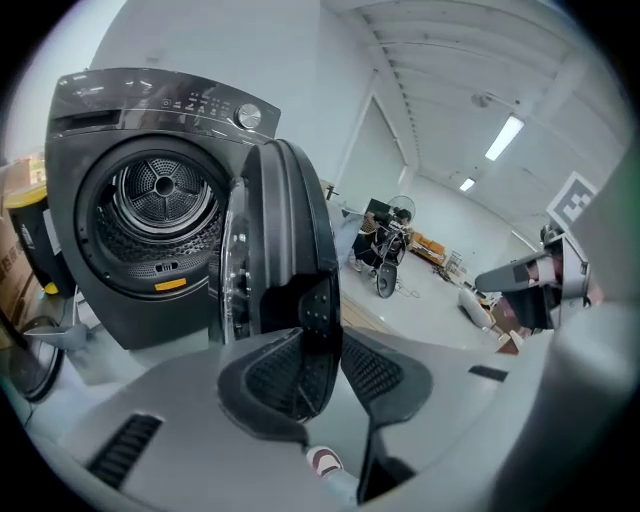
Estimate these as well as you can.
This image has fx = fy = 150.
pixel (249, 132) or pixel (413, 317) in front ... pixel (249, 132)
measured distance pixel (461, 231) to pixel (416, 179) (feet) ... 7.6
pixel (432, 253) / pixel (249, 132) distance (feet) ... 18.4
depth reading for pixel (354, 123) (feet) ... 4.9
